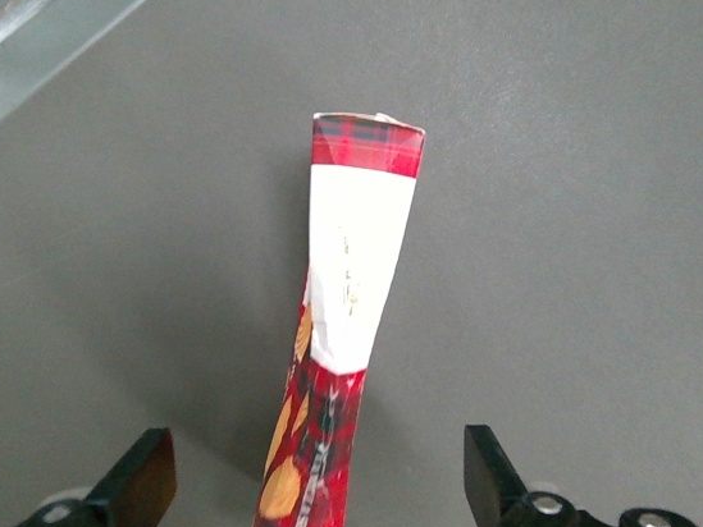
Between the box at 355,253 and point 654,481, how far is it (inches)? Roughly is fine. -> 10
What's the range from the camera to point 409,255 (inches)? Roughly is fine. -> 11
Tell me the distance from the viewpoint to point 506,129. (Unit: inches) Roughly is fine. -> 11
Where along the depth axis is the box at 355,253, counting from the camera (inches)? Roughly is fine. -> 7
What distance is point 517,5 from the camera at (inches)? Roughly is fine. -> 11
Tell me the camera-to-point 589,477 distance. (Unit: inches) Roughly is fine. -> 12
